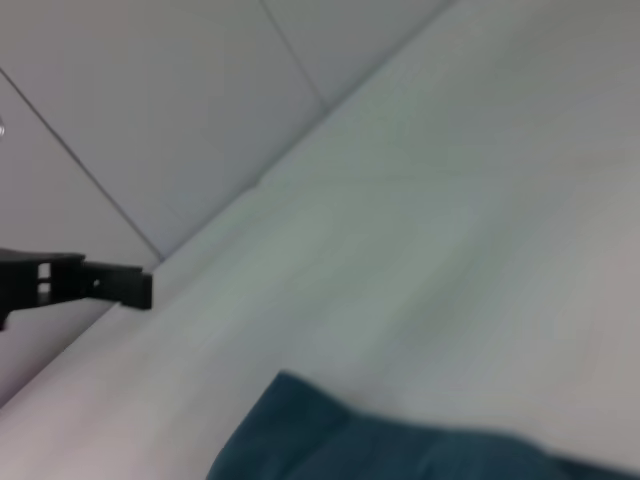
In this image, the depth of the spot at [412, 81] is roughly 88 cm.
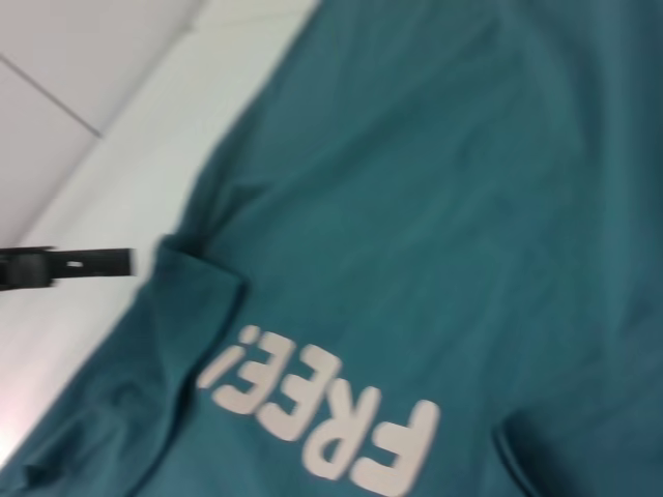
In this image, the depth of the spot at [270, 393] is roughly 36 cm.
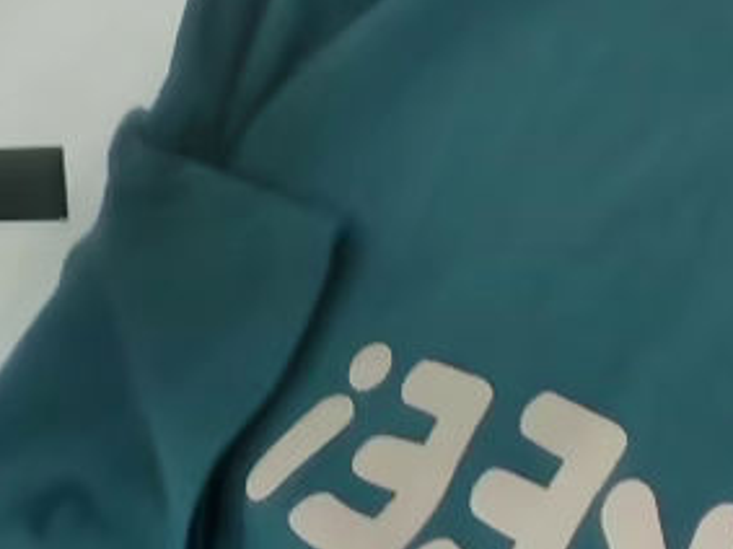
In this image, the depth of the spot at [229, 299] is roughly 43 cm.
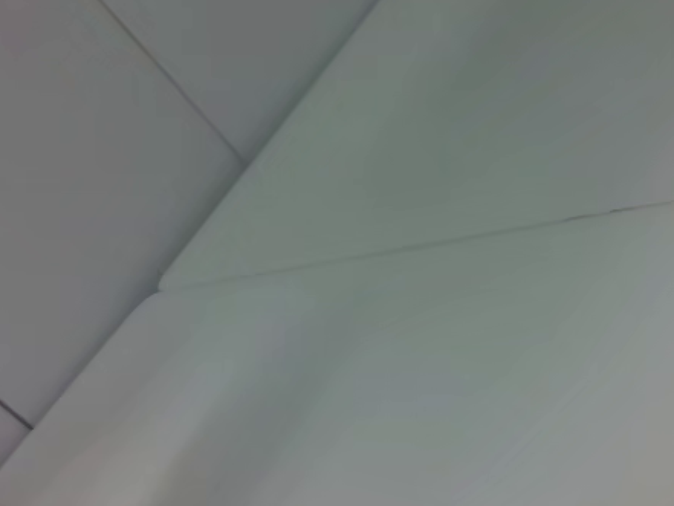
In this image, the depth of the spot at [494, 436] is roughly 45 cm.
